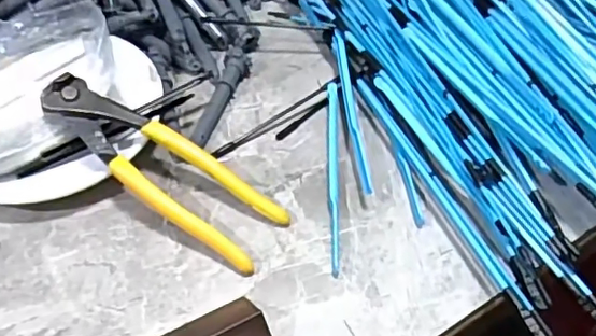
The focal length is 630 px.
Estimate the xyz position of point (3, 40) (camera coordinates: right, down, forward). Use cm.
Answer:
(-19.0, -8.2, 40.3)

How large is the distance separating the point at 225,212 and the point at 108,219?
7.3 cm

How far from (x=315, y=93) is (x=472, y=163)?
126 millimetres

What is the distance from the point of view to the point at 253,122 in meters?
0.447

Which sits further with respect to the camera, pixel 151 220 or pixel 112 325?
pixel 151 220

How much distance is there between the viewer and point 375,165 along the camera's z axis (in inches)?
16.69

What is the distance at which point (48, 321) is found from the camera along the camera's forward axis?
0.350 metres

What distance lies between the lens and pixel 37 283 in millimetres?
366

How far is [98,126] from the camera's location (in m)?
0.385

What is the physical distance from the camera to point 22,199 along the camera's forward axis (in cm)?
39.2

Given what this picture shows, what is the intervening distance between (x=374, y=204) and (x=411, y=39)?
0.128 m

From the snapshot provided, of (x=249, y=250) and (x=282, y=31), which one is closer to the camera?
(x=249, y=250)

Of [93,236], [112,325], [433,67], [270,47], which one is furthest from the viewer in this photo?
[270,47]

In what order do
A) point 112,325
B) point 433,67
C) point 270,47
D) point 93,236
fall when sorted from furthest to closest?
1. point 270,47
2. point 433,67
3. point 93,236
4. point 112,325

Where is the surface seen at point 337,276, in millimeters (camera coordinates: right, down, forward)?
(23, 64, 369)

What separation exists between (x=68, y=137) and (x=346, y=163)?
0.592ft

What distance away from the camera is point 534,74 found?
0.418 meters

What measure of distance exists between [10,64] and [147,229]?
0.144m

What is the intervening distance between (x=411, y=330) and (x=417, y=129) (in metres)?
0.137

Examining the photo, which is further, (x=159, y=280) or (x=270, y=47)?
(x=270, y=47)

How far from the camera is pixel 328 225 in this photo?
1.283ft

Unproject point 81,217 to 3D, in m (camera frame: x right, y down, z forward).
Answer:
(-0.137, 0.031, 0.394)

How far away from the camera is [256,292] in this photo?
1.189ft
